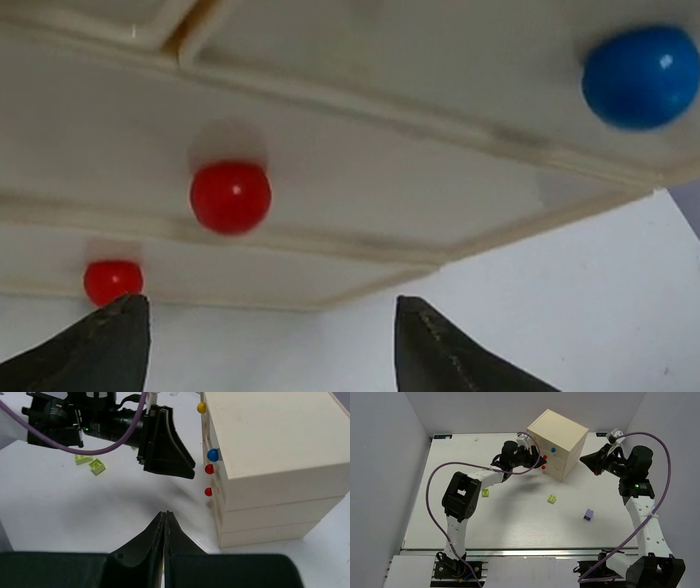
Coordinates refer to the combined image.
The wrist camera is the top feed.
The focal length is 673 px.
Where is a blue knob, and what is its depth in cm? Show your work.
Location: (639, 75)
Endpoints: (642, 27), (642, 129)
Apparent size = 129 − 27 = 102 px
True size ≈ 1.8 cm
Distance from the camera = focal length × true size / apparent size = 673 × 1.8 / 102 = 11.9 cm
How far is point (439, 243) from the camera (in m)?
0.227
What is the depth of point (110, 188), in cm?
15.8
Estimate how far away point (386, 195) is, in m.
0.178
